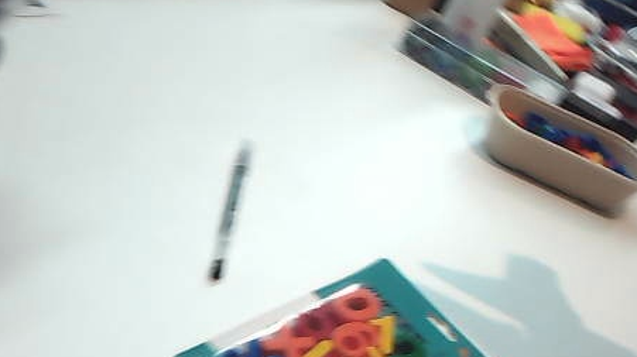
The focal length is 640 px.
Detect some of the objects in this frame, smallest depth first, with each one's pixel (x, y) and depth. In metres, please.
pen: [242, 164], 0.484 m
clear plastic tray: [427, 41], 0.789 m
orange cloth: [540, 27], 1.009 m

